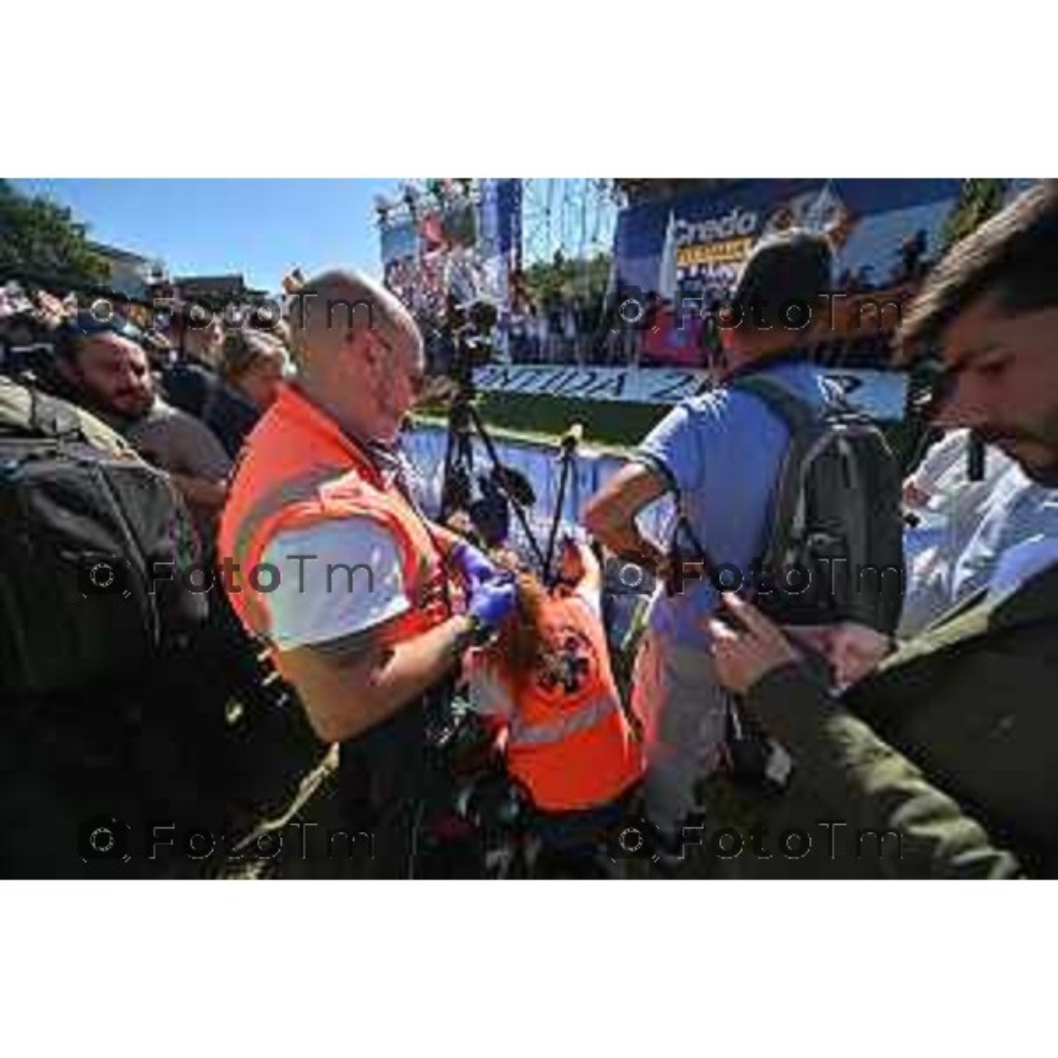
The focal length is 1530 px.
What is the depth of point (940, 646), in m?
2.825
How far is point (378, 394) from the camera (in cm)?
351.3
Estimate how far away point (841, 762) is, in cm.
275.0
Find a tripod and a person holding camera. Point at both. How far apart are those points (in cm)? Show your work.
Tripod: at (466, 455), depth ~ 404.6 cm
Person holding camera: at (713, 512), depth ~ 374.3 cm
Gap in the image plane ~ 63.3 cm
Depth gap = 404.6 - 374.3 = 30.3 cm
Straight-line distance = sqrt(gap in the image plane**2 + depth gap**2) = sqrt(63.3**2 + 30.3**2) = 70.2 cm
